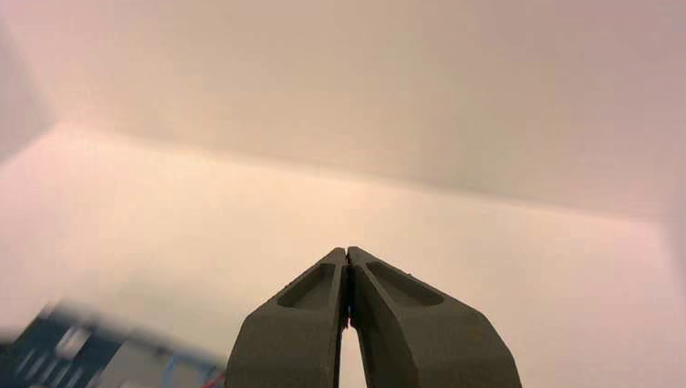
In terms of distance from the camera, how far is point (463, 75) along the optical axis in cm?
51.1

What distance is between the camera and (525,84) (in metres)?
0.50

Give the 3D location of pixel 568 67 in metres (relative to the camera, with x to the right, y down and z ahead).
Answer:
(0.267, -0.150, 0.471)

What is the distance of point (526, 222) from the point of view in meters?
0.58

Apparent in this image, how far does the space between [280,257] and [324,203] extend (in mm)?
119

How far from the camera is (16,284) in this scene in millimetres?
523

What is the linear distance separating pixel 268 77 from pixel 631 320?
0.57 m

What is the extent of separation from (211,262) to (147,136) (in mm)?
360

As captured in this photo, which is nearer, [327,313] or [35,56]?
[327,313]

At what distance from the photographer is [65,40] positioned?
2.162 ft

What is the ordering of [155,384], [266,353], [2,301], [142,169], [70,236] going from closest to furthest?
1. [266,353]
2. [155,384]
3. [2,301]
4. [70,236]
5. [142,169]

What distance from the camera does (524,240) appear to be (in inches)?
21.85

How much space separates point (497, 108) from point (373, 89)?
0.17 metres

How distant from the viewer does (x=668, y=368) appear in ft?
1.41

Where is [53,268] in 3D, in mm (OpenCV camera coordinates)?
(-417, 107, 541)

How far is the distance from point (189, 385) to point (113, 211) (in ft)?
1.28

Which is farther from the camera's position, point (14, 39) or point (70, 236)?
point (14, 39)

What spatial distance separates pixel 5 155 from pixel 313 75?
646 millimetres

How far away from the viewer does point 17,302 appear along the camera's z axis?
50.1 cm

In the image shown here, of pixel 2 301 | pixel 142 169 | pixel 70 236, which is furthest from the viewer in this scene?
pixel 142 169

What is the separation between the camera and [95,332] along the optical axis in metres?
0.38

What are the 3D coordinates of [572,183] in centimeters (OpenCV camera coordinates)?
(32.7, -1.5, 57.1)
